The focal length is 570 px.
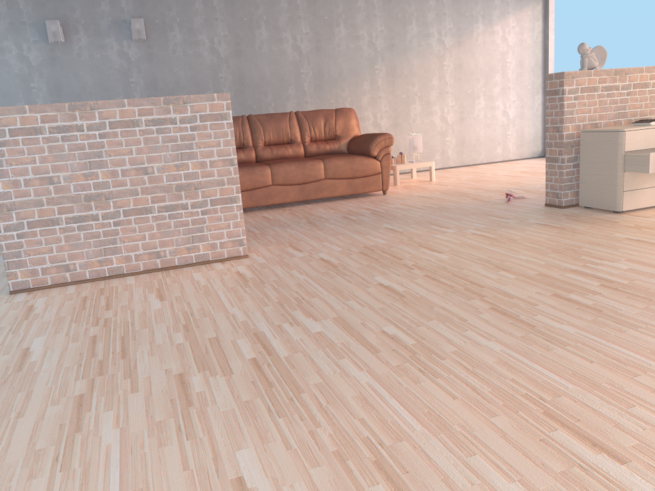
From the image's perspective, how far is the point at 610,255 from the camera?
311 cm

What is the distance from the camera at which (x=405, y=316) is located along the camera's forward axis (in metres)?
2.44

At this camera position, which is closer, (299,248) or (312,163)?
(299,248)

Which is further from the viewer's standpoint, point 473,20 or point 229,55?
point 473,20

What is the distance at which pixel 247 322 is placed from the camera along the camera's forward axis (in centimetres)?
251

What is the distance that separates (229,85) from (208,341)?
17.5 feet

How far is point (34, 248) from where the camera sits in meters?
3.31

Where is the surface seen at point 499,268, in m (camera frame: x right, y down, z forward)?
(0.91, 0.12, 3.02)

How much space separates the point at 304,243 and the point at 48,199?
1648mm

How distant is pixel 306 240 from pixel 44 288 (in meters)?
1.73

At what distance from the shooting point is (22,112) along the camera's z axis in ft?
10.4

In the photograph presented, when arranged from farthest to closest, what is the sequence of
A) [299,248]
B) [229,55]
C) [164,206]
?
[229,55]
[299,248]
[164,206]

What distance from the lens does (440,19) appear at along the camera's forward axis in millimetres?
7828

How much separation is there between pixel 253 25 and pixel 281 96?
0.90 meters

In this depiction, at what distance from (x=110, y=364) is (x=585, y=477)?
1675mm

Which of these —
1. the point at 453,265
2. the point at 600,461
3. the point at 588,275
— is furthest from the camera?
the point at 453,265

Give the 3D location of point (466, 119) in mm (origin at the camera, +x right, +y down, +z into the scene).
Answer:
(2023, -1828, 8249)

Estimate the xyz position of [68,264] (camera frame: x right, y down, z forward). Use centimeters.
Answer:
(-154, 11, 338)

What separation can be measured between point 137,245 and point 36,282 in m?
0.61

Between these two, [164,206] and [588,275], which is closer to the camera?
[588,275]

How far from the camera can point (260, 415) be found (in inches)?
67.1

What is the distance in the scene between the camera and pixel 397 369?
1932mm

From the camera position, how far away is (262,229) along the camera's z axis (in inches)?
186
